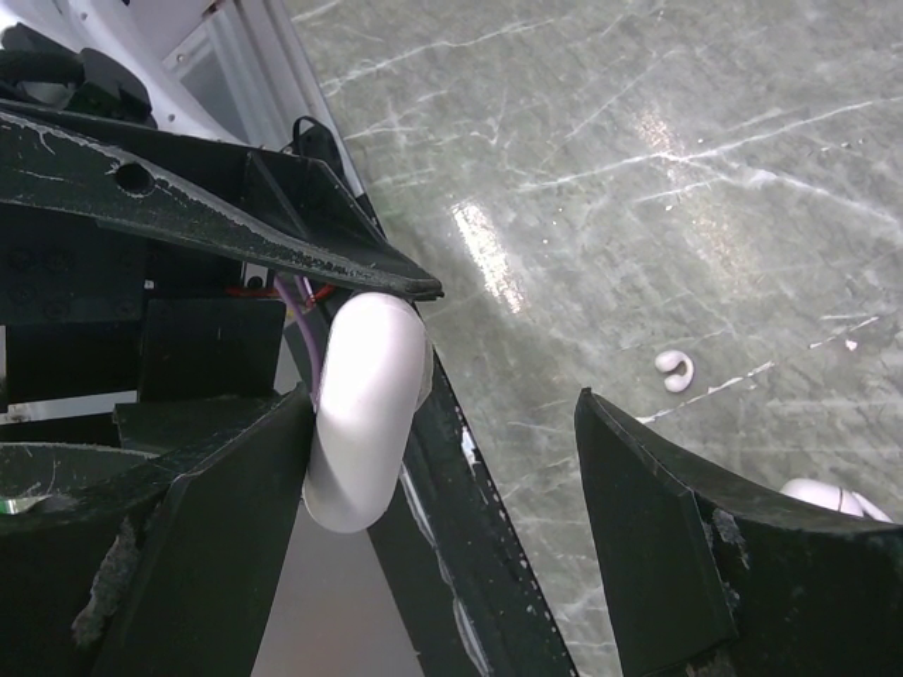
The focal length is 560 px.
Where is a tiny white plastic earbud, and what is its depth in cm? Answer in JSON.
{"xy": [669, 360], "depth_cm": 37.1}
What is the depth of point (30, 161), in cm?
13.2
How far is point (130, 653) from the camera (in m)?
0.073
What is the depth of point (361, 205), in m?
0.486
